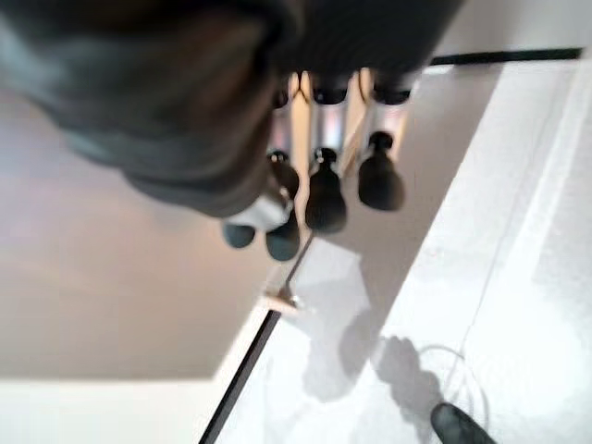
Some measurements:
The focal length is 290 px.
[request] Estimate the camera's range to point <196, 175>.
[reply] 60 millimeters
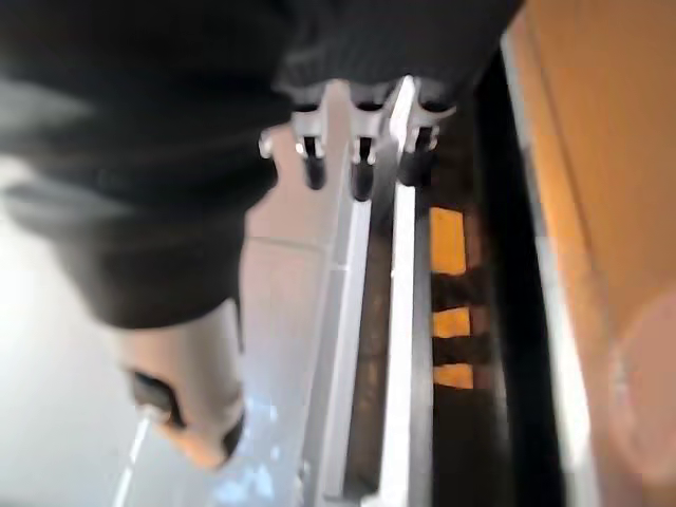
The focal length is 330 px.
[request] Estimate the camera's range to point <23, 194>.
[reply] 49 millimeters
